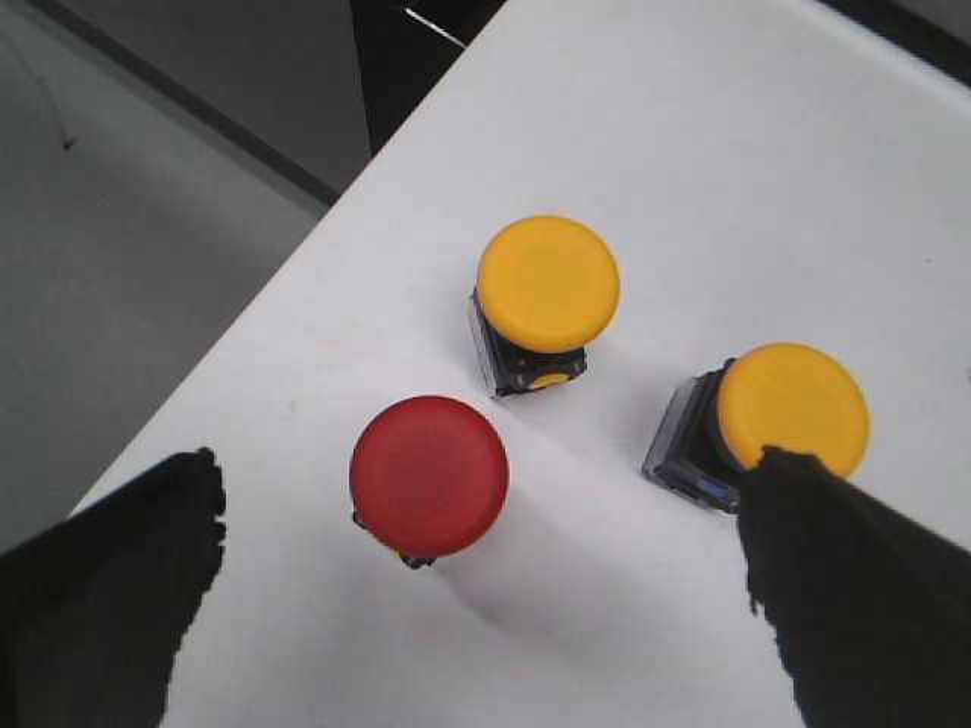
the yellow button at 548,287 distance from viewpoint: 19.3 cm.
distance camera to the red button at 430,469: 17.8 cm.
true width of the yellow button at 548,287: 3.7 cm.
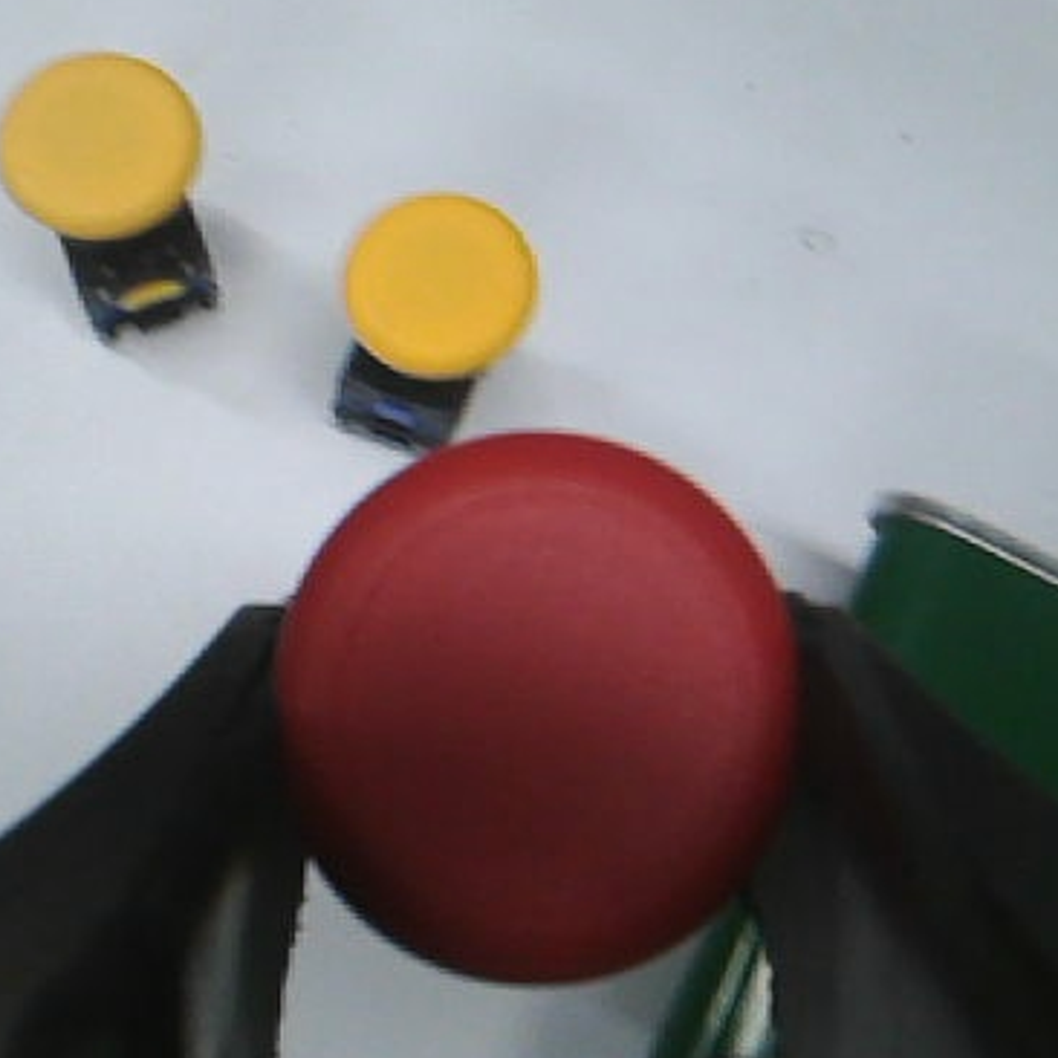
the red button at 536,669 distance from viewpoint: 9.9 cm.
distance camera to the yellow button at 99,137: 26.8 cm.
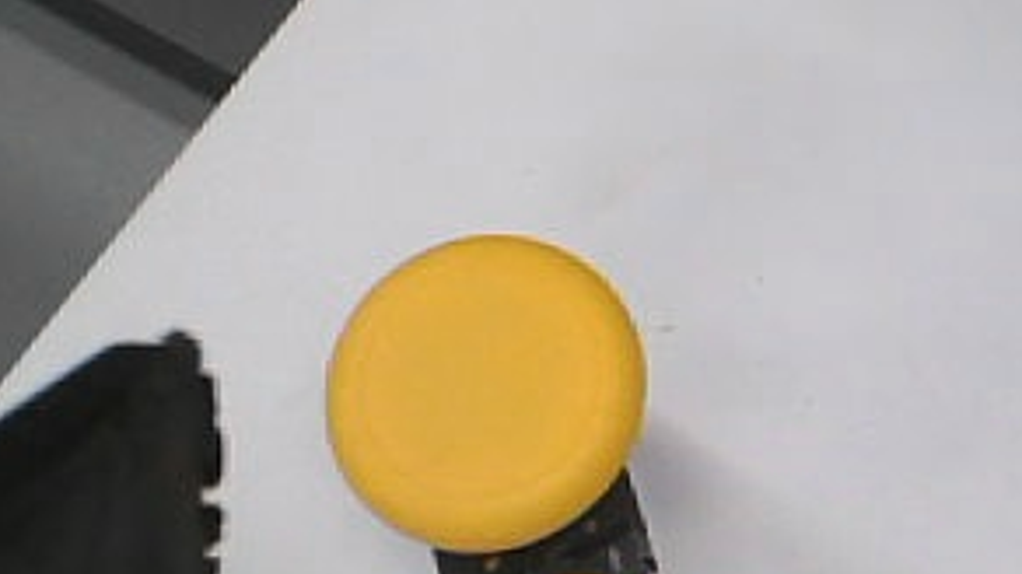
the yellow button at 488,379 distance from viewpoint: 20.5 cm.
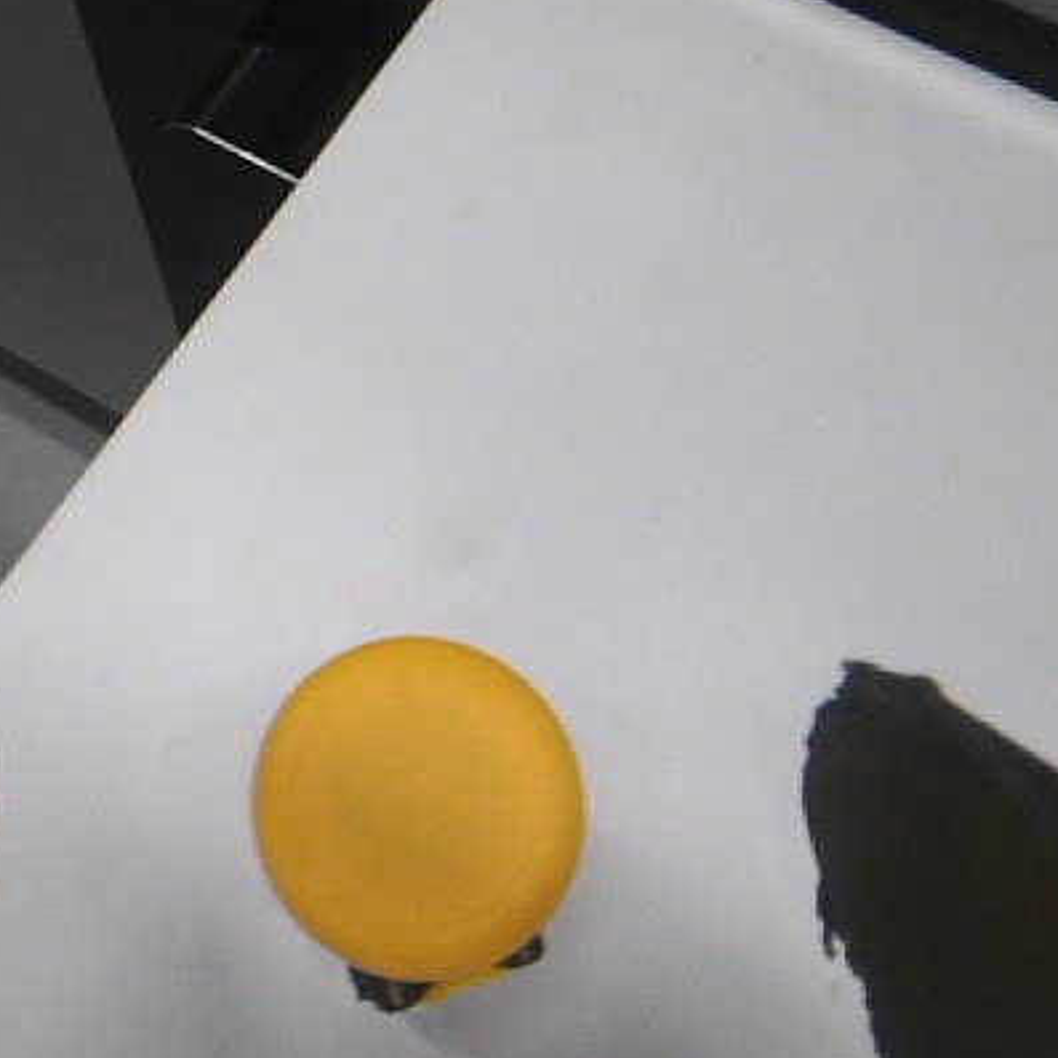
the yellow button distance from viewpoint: 15.1 cm.
